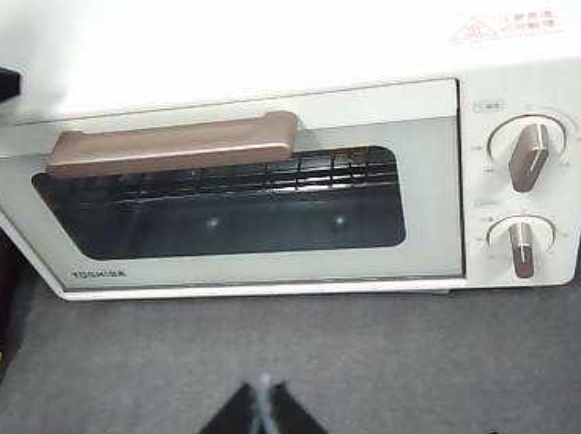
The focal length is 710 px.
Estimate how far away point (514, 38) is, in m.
0.332
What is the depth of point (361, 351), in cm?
48.2
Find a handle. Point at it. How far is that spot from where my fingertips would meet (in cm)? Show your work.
Where the fingertips would meet: pixel (267, 398), depth ~ 13.4 cm
Handle: pixel (260, 139), depth ~ 34.9 cm
Forward = object depth - fingertip depth = 34.9 - 13.4 = 21.5 cm
Right of the fingertips ~ -0.3 cm
Down from the fingertips ~ -8.6 cm
Total distance = sqrt(forward**2 + right**2 + down**2) = sqrt(21.5**2 + (-0.3)**2 + (-8.6)**2) = 23.2 cm
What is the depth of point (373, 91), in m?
0.344
